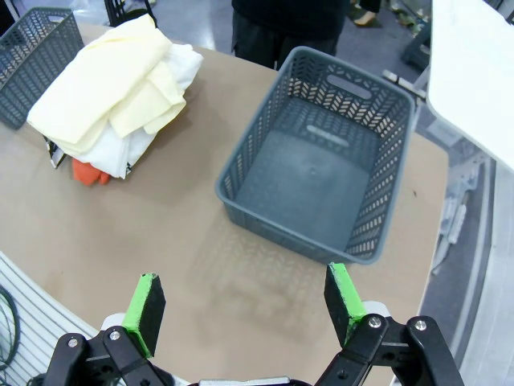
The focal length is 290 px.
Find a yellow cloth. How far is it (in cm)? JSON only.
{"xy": [118, 80], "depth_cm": 38.3}
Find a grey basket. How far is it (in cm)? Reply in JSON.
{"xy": [309, 180], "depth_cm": 49.6}
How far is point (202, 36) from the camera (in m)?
1.759
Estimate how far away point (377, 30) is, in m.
1.978
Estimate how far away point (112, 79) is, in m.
0.385
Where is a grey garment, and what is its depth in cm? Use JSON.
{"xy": [258, 44], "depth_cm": 78.5}
